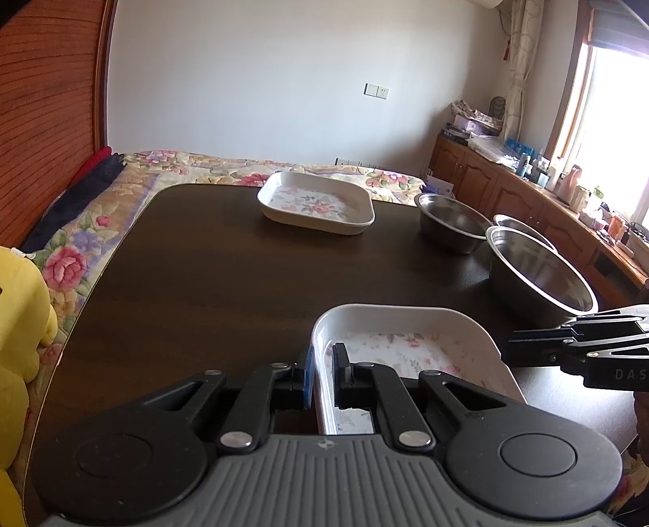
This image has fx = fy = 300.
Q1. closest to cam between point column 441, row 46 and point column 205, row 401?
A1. point column 205, row 401

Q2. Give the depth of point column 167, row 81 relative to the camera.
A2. approximately 141.8 centimetres

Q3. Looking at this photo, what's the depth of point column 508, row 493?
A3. approximately 4.0 centimetres

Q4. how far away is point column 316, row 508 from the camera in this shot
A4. approximately 4.2 centimetres

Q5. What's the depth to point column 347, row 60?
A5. approximately 158.3 centimetres

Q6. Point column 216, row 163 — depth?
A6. approximately 116.1 centimetres

